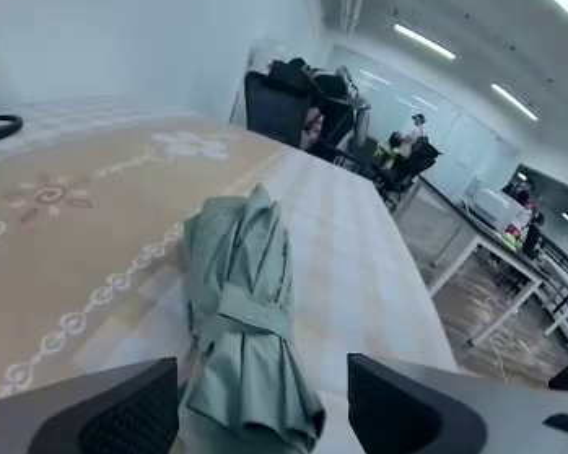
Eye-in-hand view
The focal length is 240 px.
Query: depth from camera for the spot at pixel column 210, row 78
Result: 147.8 centimetres.
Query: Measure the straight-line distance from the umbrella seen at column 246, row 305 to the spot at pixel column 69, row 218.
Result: 22.0 centimetres.
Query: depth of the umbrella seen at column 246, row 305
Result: 13.1 centimetres.
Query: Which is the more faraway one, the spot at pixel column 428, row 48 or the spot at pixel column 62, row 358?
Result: The spot at pixel column 428, row 48.
